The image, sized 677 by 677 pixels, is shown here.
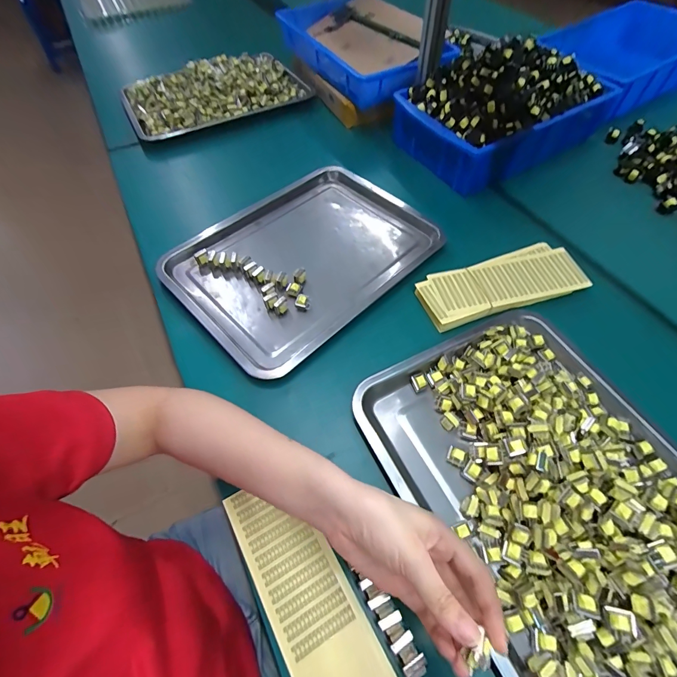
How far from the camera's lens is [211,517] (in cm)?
53.8

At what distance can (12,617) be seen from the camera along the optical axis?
0.203 m

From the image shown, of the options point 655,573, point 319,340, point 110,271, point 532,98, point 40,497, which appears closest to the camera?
point 40,497

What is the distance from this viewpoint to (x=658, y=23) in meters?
0.850

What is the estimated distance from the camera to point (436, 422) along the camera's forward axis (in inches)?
16.54

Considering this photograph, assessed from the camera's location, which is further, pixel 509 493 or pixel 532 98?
pixel 532 98

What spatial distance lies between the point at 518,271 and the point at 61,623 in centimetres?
59.7

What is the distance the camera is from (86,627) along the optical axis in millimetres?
228

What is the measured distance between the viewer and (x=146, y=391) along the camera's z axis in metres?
0.352

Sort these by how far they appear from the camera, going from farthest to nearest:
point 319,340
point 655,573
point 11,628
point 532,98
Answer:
point 532,98
point 319,340
point 655,573
point 11,628

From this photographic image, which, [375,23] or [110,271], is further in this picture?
[110,271]

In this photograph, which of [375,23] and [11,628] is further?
[375,23]

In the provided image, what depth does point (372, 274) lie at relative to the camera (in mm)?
543

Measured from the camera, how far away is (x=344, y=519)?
25.7 centimetres

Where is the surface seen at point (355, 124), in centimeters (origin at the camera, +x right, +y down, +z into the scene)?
(3.6, -45.7, 76.5)

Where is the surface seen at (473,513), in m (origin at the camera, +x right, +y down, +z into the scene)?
(0.133, 0.173, 0.353)

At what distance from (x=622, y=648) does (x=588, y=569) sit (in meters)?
0.054

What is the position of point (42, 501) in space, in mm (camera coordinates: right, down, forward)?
(-203, 112, 246)

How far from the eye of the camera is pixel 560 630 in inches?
11.92

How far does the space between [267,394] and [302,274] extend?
0.183m

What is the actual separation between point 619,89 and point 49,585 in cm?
102.4

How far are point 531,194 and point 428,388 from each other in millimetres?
487

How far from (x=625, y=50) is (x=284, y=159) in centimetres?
84.2
